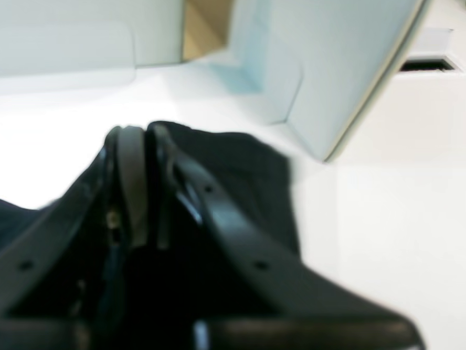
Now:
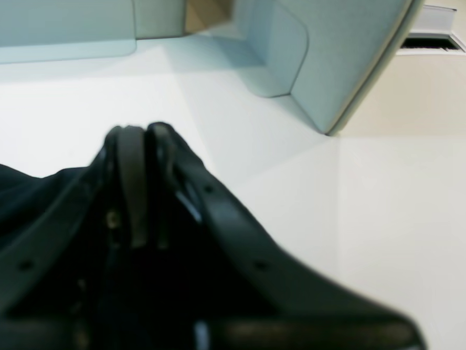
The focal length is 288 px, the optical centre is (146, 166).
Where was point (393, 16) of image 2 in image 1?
[386, 53]
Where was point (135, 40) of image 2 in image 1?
[135, 68]
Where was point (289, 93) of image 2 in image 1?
[286, 121]
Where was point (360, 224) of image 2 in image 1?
[363, 257]
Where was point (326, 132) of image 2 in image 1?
[324, 159]
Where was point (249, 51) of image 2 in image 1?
[246, 78]
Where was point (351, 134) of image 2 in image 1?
[349, 162]
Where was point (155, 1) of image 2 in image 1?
[152, 31]
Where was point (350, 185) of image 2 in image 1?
[351, 215]
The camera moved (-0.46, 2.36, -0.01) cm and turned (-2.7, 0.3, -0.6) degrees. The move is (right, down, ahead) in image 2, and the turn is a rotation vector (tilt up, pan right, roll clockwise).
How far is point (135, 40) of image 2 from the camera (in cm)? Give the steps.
Same point in image 1: (135, 68)
Lens distortion: small
Corrected for the turn = (135, 68) rotated by (2.7, -0.3, 0.6) degrees = (134, 52)
Parallax in y = 52 - 40 = 12 px
Pixels from centre = 52 - 166 = -114 px
Depth = (focal length × move down - pixels from centre × move ahead) / parallax = (288 × 2.36 - (-114) × (-0.01)) / 12 = (679.68 - 1.14) / 12 = 678.54 / 12 = 56.5 cm
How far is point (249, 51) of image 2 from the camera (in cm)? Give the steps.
Same point in image 1: (246, 78)
Lens distortion: small
Corrected for the turn = (246, 78) rotated by (2.7, -0.3, 0.6) degrees = (247, 64)
Parallax in y = 64 - 51 = 13 px
Pixels from centre = 64 - 166 = -102 px
Depth = (focal length × move down - pixels from centre × move ahead) / parallax = (288 × 2.36 - (-102) × (-0.01)) / 13 = (679.68 - 1.02) / 13 = 678.66 / 13 = 52.2 cm
